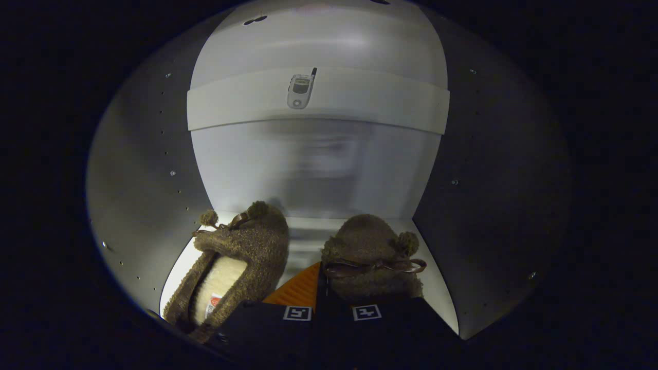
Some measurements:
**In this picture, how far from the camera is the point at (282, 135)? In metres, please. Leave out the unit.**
0.176

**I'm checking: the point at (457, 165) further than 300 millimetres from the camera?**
no

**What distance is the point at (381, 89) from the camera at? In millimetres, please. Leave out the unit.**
145

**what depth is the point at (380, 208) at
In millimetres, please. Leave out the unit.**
238

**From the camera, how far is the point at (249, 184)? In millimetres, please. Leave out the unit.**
212

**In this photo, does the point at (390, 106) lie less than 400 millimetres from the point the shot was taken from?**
yes

